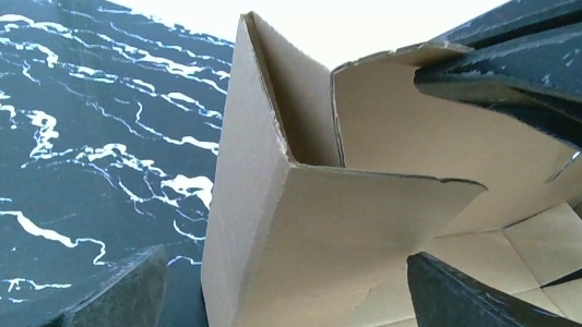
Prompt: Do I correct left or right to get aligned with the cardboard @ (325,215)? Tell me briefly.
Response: The answer is right.

